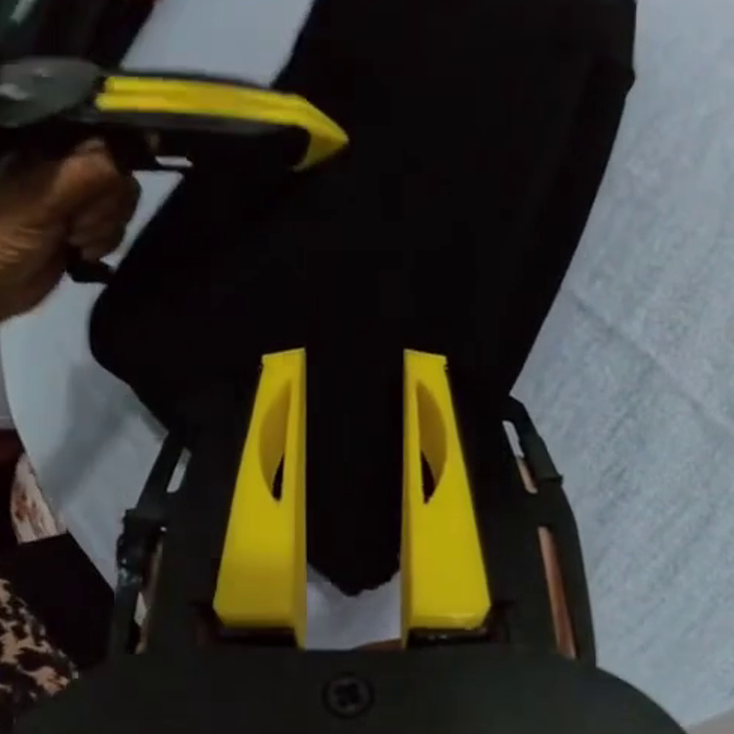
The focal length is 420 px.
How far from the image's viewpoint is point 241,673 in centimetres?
4.6

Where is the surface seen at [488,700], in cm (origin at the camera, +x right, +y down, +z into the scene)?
(1.6, 4.3, 4.3)

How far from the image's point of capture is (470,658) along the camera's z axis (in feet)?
0.16

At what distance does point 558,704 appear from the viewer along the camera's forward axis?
42 mm

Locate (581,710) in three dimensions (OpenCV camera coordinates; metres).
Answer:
(0.029, 0.045, 0.041)

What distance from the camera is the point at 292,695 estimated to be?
4.4 centimetres

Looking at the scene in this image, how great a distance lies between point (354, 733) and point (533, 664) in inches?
1.01

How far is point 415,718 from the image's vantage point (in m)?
0.04

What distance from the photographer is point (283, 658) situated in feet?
0.16

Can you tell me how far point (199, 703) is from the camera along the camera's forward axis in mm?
42

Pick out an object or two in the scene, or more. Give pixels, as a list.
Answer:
- black pants (445, 155)

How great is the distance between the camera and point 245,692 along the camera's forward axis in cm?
4.4

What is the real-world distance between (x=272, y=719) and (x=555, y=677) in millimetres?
38
